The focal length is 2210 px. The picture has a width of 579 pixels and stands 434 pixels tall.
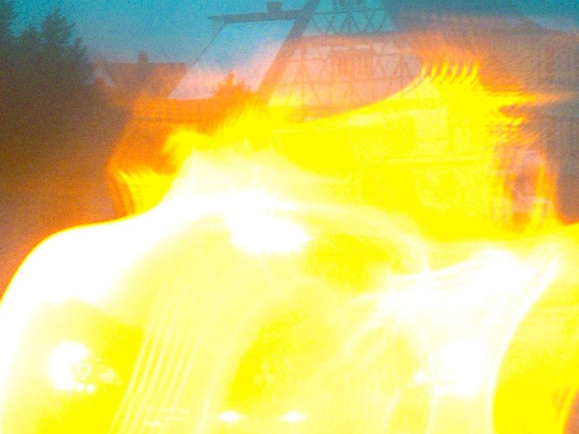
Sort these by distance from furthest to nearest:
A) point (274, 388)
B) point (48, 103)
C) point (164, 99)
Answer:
point (164, 99) > point (48, 103) > point (274, 388)

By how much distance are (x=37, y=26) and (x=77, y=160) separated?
2470 millimetres

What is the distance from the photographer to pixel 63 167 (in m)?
35.1

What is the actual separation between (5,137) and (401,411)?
27133 millimetres

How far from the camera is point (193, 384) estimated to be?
23.9 ft

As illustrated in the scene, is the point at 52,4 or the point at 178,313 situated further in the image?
the point at 52,4

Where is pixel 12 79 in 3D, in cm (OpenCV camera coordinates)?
(-432, -213, 3446)

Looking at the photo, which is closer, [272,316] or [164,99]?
[272,316]

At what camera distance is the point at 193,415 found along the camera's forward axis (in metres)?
7.24

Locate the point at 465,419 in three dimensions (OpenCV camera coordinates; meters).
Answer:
(0.58, 0.66, 7.26)

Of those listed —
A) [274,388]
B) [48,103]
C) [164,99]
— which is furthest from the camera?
[164,99]

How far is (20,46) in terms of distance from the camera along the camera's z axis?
34.7 meters

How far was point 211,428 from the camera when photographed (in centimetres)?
720

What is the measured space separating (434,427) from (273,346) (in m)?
0.59

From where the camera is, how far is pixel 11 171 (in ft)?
111

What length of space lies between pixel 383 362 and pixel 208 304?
0.61 metres

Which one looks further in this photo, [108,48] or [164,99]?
[164,99]

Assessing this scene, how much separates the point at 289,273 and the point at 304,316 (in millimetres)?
189

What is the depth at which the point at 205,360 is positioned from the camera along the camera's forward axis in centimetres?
726

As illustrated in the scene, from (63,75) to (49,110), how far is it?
105 cm

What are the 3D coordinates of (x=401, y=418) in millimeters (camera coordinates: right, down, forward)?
(367, 657, 7251)

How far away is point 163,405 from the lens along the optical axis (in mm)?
7255

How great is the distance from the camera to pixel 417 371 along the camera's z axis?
7310 millimetres
